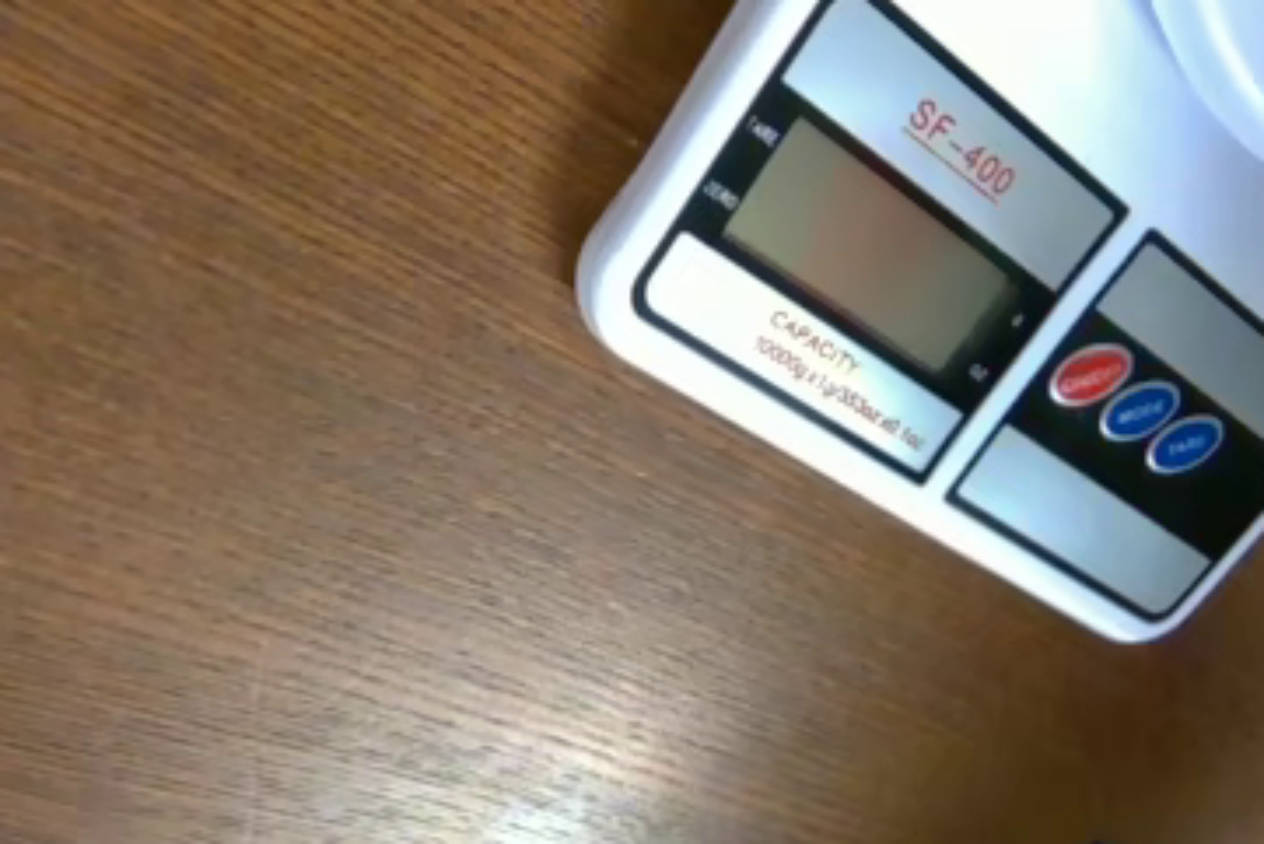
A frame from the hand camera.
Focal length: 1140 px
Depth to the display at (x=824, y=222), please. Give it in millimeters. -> 174
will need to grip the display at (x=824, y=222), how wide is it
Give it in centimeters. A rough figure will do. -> 2
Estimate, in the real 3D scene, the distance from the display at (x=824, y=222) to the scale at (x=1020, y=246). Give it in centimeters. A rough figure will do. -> 4
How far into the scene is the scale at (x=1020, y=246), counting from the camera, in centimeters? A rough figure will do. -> 18
